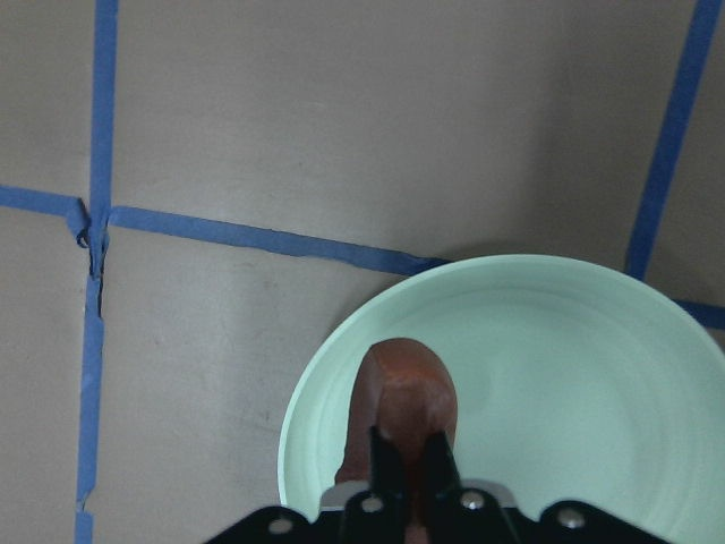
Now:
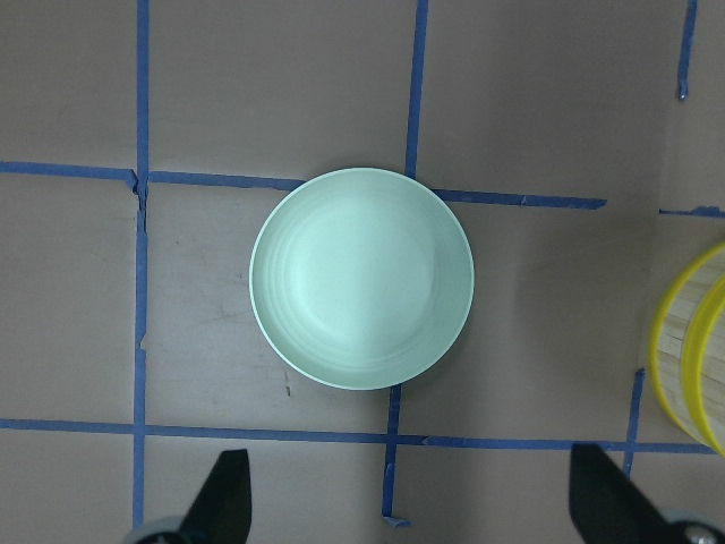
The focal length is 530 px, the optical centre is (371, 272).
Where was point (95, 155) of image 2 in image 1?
[14, 165]
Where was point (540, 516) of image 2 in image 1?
out of view
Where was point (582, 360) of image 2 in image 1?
out of view
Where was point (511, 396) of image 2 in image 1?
out of view
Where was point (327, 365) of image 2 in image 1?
out of view
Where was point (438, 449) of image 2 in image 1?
out of view
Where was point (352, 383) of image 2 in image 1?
out of view
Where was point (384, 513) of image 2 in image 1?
out of view
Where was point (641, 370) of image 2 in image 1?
out of view
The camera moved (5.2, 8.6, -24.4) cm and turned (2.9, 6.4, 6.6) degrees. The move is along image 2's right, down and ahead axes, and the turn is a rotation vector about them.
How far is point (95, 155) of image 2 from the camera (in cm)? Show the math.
Same point in image 1: (14, 165)
Lens distortion: small
Without the rotation = (14, 165) rotated by (-2.9, -6.4, -6.6) degrees = (-86, 233)
Disparity in x = -86 - 95 = -181 px
Pixels from centre = -86 - 371 = -457 px
Depth = (focal length * move right - pixels from centre * move ahead) / disparity = (530 * 5.2 - (-457) * (-24.4)) / (-181) = (2756 - 11150.8) / (-181) = -8394.8 / (-181) = 46.4 cm
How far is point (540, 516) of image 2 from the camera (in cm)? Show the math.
Same point in image 1: out of view, so can't triangulate
Depth: about 55.7 cm
